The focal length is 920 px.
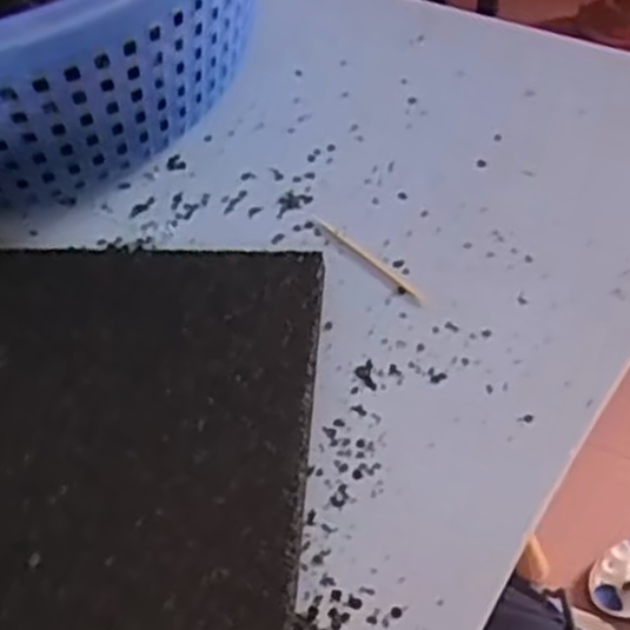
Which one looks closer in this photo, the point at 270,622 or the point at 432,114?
the point at 270,622

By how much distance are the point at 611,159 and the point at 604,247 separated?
4.8cm

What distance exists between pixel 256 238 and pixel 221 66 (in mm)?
75

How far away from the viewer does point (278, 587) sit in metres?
0.267

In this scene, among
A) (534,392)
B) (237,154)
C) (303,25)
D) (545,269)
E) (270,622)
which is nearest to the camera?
(270,622)

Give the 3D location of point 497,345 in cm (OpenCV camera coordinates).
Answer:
(6.6, 1.1, 32.9)

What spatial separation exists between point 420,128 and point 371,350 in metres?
0.117

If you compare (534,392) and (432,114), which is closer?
(534,392)

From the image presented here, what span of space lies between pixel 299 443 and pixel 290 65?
200 millimetres

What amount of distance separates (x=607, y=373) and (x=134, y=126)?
0.646 feet

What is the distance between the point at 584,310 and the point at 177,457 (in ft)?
0.517

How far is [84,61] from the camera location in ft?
1.029

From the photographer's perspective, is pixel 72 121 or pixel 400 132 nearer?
pixel 72 121

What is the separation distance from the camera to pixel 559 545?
1.019m

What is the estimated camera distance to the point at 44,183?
0.358 metres

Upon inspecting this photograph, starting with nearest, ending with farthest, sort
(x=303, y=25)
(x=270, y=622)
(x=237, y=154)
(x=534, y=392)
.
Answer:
1. (x=270, y=622)
2. (x=534, y=392)
3. (x=237, y=154)
4. (x=303, y=25)

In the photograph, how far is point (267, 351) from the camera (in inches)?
12.54

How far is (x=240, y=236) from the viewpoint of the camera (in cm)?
36.9

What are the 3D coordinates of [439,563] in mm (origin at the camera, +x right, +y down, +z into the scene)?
(39, 77, 280)

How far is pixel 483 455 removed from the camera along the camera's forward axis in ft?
0.990

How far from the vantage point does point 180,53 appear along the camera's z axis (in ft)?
1.134

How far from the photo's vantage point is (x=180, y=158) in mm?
397

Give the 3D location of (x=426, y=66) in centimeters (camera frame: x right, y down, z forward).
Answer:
(5.1, -11.2, 41.8)
